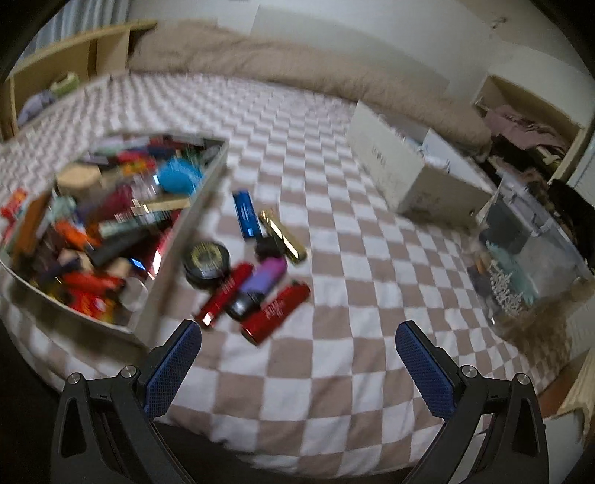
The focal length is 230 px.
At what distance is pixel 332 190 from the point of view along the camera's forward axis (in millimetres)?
313

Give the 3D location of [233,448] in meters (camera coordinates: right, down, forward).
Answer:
(-0.045, 0.129, 0.108)

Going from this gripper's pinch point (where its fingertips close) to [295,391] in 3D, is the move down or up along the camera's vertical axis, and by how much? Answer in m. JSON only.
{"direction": "down", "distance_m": 0.063}

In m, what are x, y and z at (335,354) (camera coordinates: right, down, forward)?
(0.029, 0.081, 0.174)

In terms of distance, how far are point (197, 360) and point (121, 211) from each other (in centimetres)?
15.2

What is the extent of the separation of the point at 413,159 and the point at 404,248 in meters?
0.12

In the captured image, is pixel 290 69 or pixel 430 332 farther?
pixel 290 69

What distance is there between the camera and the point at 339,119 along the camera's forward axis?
0.55 metres

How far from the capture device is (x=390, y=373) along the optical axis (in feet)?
0.56

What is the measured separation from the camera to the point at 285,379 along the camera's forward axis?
0.15 meters

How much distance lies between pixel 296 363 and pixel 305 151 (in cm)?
33.5

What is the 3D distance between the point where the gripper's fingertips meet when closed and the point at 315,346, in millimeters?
59

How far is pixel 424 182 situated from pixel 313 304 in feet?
0.74

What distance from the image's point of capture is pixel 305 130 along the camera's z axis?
42.9 cm

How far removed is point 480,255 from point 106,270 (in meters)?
0.45

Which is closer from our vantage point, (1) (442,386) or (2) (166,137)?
(1) (442,386)

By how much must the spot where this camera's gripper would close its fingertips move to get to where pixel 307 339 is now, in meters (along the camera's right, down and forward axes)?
(0.005, 0.031, 0.048)

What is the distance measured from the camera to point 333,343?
18.0cm

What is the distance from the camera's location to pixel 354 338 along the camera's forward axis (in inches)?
7.35

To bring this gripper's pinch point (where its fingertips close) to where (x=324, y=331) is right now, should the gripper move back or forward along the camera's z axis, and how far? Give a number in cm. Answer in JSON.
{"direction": "forward", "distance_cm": 5.6}

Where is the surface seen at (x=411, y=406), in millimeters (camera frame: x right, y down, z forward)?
(99, 132, 153)

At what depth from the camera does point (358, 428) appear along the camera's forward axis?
13.6 centimetres

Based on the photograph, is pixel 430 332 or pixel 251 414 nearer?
pixel 251 414

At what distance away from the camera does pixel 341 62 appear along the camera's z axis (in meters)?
0.61

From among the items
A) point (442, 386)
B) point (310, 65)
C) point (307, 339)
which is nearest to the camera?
point (442, 386)

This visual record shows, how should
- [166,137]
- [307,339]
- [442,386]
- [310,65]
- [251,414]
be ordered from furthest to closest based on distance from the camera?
[310,65], [166,137], [307,339], [251,414], [442,386]

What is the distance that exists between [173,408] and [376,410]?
0.504ft
